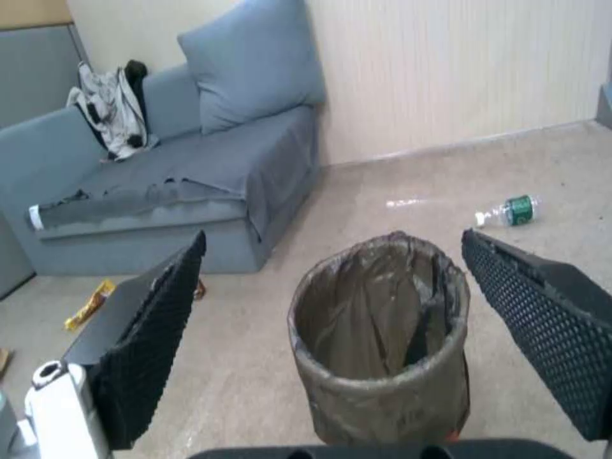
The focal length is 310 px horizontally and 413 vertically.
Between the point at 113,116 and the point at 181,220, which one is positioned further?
the point at 113,116

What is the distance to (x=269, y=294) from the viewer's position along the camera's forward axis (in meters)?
1.031

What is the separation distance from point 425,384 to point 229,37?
1.507 metres

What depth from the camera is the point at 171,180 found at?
1.150 meters

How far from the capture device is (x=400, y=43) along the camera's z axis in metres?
1.448

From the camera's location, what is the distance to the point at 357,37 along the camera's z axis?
1.487 meters

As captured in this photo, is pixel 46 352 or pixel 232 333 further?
pixel 46 352

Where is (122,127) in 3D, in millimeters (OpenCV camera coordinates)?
(-1086, -480, 1838)

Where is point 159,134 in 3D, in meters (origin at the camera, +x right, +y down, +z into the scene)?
(-0.891, -0.461, 1.896)

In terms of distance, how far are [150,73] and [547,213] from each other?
203.7cm

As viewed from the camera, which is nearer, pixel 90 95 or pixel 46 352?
pixel 46 352

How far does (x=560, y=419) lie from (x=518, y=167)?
91.3cm

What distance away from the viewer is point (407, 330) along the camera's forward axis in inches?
21.73

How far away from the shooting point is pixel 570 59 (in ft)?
4.240

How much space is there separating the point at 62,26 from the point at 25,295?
1.216m

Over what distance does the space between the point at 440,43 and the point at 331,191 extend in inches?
27.53

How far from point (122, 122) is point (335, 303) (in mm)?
1798

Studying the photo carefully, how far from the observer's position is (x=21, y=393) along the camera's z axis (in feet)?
3.341

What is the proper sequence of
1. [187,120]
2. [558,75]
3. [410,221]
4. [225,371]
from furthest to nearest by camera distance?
[187,120]
[558,75]
[410,221]
[225,371]

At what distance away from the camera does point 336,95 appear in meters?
1.632

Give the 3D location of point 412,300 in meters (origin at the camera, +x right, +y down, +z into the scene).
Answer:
(0.180, 0.083, 0.530)

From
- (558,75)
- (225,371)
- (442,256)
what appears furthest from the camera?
(558,75)

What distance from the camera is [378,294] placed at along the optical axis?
55.5 cm
